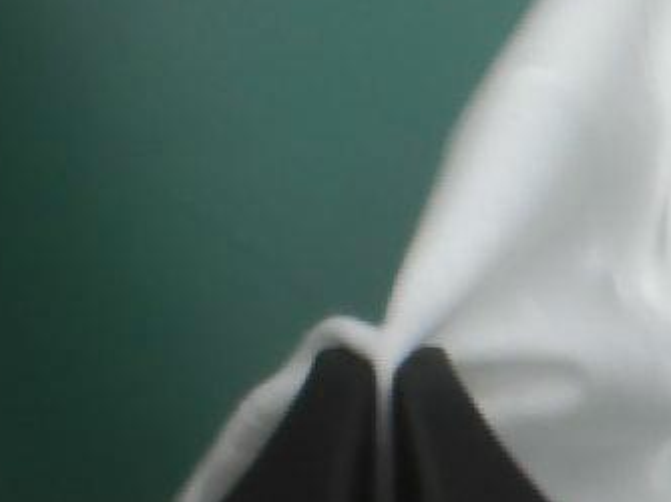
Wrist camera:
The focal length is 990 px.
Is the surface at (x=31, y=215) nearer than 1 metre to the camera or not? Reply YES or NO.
YES.
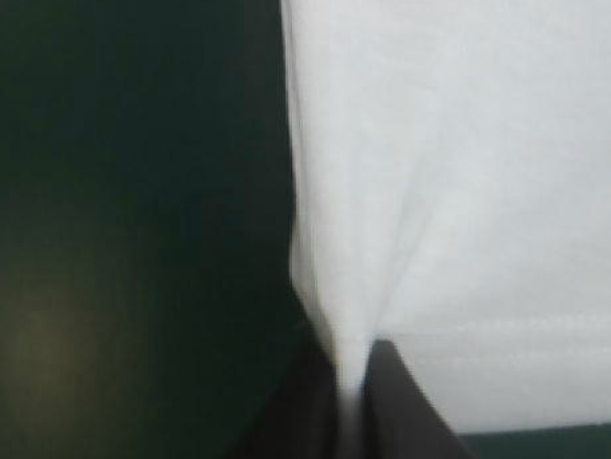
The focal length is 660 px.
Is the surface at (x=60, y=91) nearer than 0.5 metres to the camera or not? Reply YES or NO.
YES.
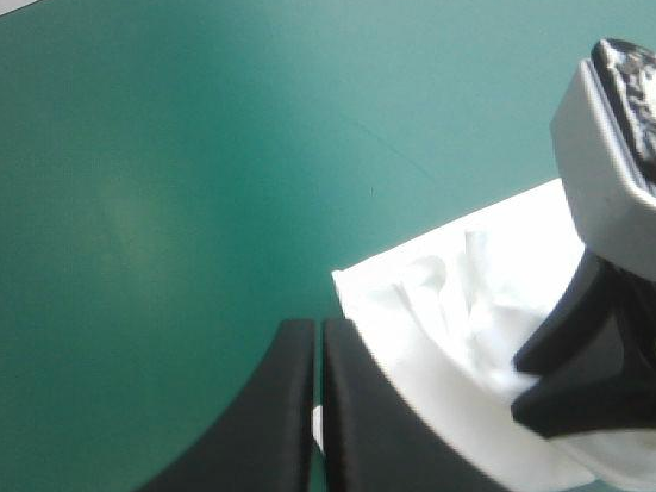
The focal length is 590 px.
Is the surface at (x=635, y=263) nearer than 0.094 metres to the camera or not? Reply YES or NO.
NO.
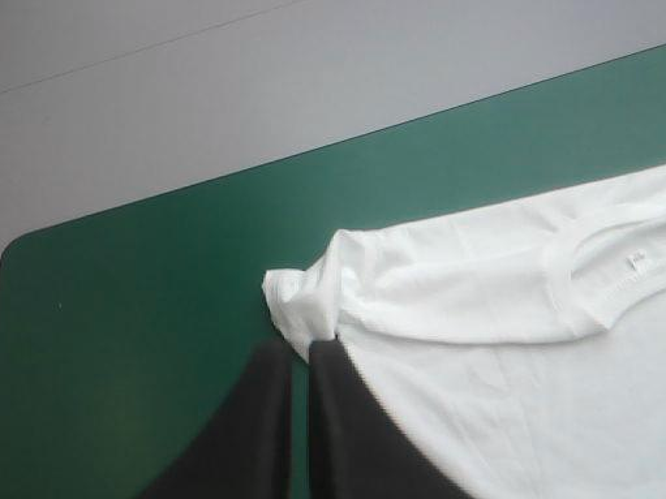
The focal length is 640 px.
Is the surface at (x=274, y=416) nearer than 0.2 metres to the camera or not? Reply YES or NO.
YES.
